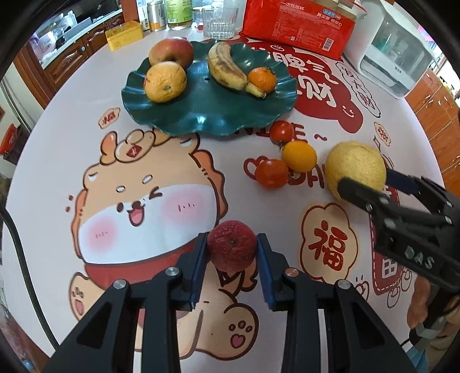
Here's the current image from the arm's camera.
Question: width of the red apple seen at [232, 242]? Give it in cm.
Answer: 3.1 cm

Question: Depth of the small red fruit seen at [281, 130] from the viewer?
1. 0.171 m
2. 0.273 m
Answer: 1. 0.171 m

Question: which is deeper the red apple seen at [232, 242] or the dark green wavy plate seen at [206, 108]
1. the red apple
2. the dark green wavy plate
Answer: 2. the dark green wavy plate

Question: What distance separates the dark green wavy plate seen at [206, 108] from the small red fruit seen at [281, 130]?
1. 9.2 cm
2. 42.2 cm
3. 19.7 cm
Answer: 1. 9.2 cm

